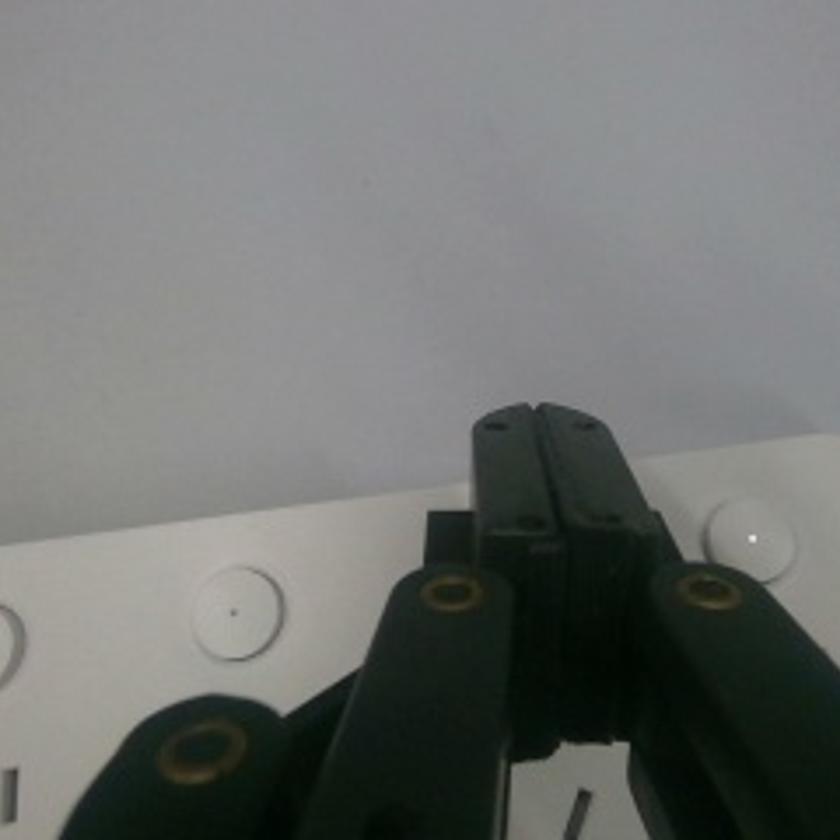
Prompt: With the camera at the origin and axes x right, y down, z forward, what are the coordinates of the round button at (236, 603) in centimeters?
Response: (-3.4, 3.0, 12.2)

